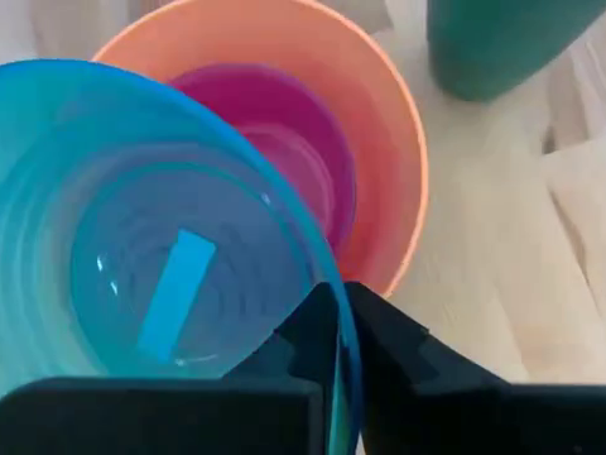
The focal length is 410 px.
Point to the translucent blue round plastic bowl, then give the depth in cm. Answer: <111, 253>, 14.2 centimetres
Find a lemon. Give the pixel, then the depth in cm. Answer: This photo doesn't show any lemon.
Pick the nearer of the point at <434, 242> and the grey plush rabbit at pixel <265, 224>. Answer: This photo doesn't show any grey plush rabbit.
